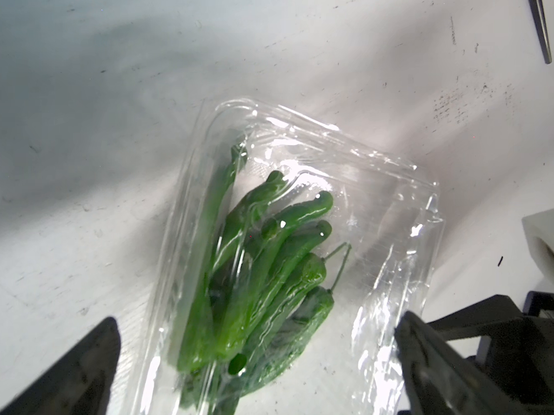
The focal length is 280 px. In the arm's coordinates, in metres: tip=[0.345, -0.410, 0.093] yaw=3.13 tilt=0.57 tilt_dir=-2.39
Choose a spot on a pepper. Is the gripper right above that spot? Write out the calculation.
Pepper: pixel (253, 265)
Spot straight below the gripper: (216, 277)
Offset right in the picture: about 0.017 m
Offset up in the picture: about 0.004 m
Picture right, in the arm's axes = (cos(yaw), sin(yaw)) = (cos(3.13), sin(3.13)) = (-1.000, 0.012)
Picture up, in the arm's axes = (-sin(yaw), cos(yaw)) = (-0.012, -1.000)
Move = offset right * picture right + offset up * picture up = 0.017 * (-1.000, 0.012) + 0.004 * (-0.012, -1.000) = (-0.017, -0.004) m
Target = tip + move = (0.345, -0.410) + (-0.017, -0.004) = (0.328, -0.414) m
Distance to move = sqrt((-0.017)^2 + (-0.004)^2) = 0.017 m
Lined up (within 0.02 m)? 0.017 < 0.02, so yes
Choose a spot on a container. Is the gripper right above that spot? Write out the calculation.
Container: pixel (339, 385)
Spot straight below the gripper: (216, 277)
Offset right in the picture: about 0.107 m
Offset up in the picture: about -0.116 m
Picture right, in the arm's axes = (cos(yaw), sin(yaw)) = (cos(3.13), sin(3.13)) = (-1.000, 0.012)
Picture up, in the arm's axes = (-sin(yaw), cos(yaw)) = (-0.012, -1.000)
Move = offset right * picture right + offset up * picture up = 0.107 * (-1.000, 0.012) + (-0.116) * (-0.012, -1.000) = (-0.106, 0.117) m
Target = tip + move = (0.345, -0.410) + (-0.106, 0.117) = (0.239, -0.293) m
Distance to move = sqrt((-0.106)^2 + 0.117^2) = 0.158 m
Lined up (within 0.02 m)? 0.158 >= 0.02, so no
